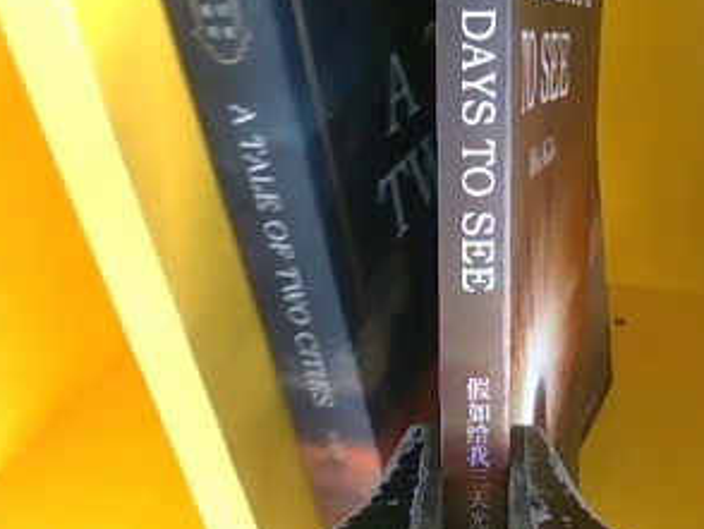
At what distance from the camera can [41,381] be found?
36.5 centimetres

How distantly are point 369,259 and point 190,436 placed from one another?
4.5 centimetres

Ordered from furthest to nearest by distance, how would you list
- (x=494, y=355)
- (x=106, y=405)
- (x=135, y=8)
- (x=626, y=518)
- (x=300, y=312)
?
(x=106, y=405) → (x=626, y=518) → (x=300, y=312) → (x=135, y=8) → (x=494, y=355)

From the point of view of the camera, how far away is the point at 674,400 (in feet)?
1.01

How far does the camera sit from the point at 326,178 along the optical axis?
152 millimetres

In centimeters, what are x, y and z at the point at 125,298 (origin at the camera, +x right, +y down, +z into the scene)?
(-3.6, 0.6, 15.8)

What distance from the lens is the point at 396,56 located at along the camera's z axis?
16.4cm

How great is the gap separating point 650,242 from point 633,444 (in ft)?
0.30

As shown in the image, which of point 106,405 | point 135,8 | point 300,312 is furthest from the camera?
point 106,405

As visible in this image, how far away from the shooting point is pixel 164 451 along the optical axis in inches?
13.68

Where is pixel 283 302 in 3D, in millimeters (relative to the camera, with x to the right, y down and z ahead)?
(-11, 7, 167)

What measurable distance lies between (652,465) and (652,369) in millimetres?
46

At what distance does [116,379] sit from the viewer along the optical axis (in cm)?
38.8

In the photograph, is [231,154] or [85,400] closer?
[231,154]

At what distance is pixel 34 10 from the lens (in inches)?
5.23

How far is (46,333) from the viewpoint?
14.40 inches

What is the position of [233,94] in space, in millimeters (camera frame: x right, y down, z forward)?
(-17, -25, 147)

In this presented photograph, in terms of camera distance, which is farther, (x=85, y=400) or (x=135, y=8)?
(x=85, y=400)

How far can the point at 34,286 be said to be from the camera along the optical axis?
0.36 meters

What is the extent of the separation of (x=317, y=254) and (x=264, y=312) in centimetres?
1.9
